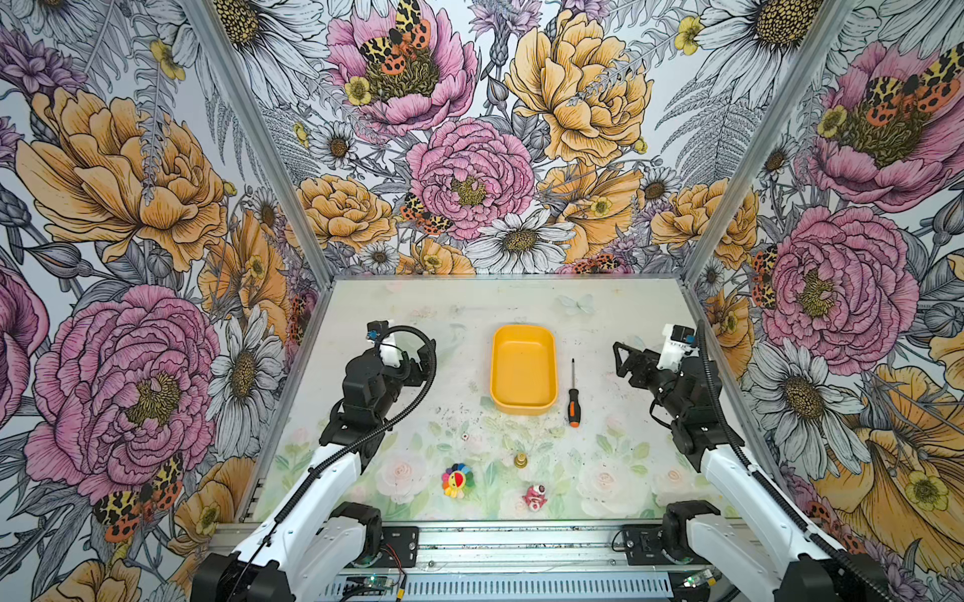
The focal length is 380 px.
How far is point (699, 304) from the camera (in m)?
1.232
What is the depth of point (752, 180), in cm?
98.0
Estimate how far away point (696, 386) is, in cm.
61.9
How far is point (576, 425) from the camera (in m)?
0.909
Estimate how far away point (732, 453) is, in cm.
56.2
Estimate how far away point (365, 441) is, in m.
0.552
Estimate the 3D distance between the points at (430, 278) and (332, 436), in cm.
75.5
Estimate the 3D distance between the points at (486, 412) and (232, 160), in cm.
81.0
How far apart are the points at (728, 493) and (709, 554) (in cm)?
13.2
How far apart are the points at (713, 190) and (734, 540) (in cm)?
85.9
